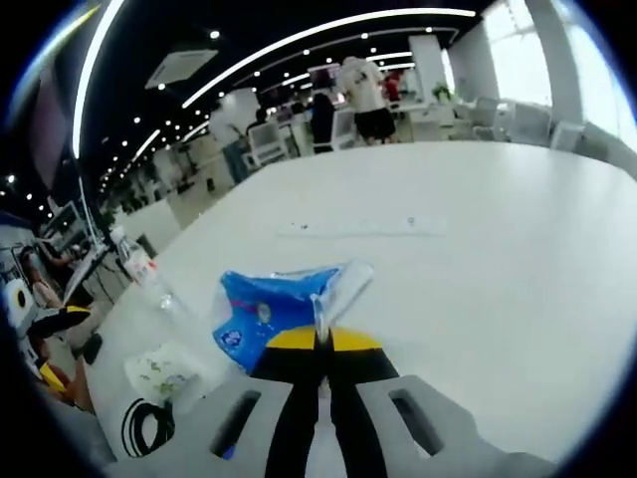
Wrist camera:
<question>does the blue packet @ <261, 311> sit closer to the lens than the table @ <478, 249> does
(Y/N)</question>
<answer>Y</answer>
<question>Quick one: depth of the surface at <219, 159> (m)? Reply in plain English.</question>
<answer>4.00 m from the camera.</answer>
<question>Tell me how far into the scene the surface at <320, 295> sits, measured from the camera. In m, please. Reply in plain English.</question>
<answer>Estimated at 0.12 m.</answer>
